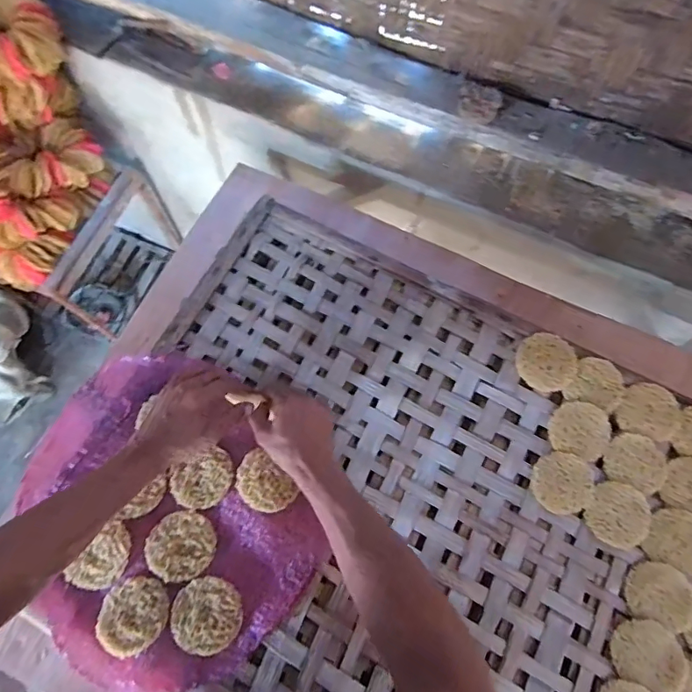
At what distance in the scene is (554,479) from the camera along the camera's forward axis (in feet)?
2.043

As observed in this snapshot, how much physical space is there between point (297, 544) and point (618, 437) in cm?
43.5

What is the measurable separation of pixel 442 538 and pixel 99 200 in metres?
0.956

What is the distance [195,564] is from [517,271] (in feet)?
2.184

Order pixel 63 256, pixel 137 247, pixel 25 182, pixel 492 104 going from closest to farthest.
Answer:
pixel 492 104
pixel 25 182
pixel 63 256
pixel 137 247

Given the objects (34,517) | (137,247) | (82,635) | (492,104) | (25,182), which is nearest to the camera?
(34,517)

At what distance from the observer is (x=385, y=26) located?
0.690 m

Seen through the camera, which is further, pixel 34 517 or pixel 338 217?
pixel 338 217

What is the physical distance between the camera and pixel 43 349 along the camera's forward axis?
142.0 centimetres

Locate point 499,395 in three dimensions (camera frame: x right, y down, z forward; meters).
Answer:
(0.209, 0.067, 0.666)

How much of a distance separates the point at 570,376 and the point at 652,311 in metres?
0.255

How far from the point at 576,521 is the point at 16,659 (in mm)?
700

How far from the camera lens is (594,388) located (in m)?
0.654

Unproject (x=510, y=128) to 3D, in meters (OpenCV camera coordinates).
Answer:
(0.232, -0.307, 0.689)

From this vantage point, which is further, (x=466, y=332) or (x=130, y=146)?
(x=130, y=146)

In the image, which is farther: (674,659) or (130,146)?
(130,146)

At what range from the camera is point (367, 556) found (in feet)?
1.498

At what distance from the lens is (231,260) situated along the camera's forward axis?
71.5 cm

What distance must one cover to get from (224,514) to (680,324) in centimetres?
75.3

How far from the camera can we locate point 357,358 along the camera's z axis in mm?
688

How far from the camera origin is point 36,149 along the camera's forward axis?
934mm

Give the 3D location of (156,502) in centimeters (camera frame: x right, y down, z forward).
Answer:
(-23.3, 19.2, 60.0)

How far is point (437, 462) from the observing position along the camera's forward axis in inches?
25.36
